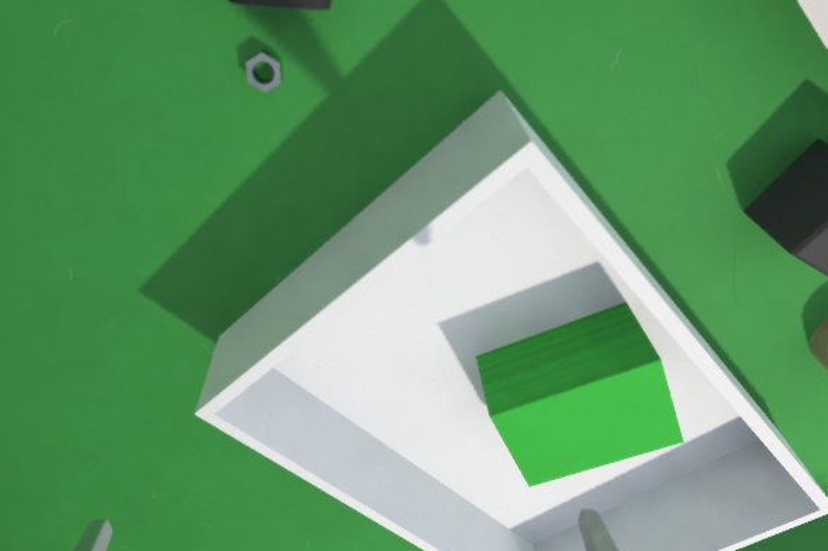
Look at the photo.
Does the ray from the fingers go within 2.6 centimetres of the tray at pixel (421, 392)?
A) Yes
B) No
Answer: B
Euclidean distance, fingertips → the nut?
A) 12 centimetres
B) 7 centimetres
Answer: A
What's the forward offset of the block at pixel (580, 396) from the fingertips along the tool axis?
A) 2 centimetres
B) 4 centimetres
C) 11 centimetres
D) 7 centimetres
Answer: D
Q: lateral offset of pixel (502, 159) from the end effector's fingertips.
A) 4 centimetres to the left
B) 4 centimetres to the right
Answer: B
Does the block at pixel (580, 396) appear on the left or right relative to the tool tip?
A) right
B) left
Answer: A
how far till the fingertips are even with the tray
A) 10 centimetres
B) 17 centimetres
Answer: A
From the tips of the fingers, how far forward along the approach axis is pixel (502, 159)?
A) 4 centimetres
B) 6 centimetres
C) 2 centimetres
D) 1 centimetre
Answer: B
